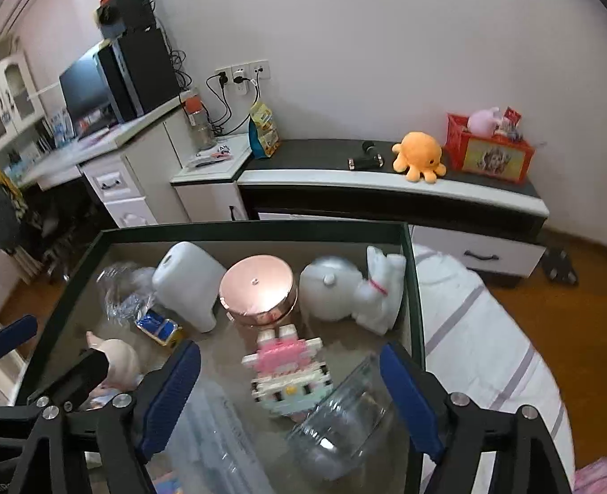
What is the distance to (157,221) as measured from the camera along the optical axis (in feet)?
3.206

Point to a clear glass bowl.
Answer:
(338, 427)

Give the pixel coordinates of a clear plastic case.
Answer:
(222,454)

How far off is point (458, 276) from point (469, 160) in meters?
0.859

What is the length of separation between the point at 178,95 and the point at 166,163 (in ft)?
1.065

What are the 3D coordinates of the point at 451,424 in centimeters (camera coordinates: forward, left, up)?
(6.4, -4.8, -5.3)

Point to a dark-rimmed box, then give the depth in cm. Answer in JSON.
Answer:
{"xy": [412, 306], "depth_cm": 14.0}

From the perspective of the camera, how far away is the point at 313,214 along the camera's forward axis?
99.3cm

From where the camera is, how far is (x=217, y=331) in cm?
19.1

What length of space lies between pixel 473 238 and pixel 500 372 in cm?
86.9

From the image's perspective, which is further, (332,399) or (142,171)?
(142,171)

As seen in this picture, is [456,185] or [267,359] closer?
[267,359]

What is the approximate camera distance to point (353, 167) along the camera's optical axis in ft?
2.951

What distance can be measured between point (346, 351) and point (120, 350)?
0.506 feet

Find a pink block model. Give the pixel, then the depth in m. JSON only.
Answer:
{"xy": [289, 373], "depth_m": 0.127}

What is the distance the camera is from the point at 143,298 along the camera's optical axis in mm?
186

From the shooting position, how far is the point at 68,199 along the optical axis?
3.949 ft

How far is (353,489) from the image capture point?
106 millimetres

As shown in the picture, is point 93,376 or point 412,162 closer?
point 93,376

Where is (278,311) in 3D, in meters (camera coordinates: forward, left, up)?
(0.144, 0.013, -0.034)

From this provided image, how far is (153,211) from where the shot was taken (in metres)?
0.945
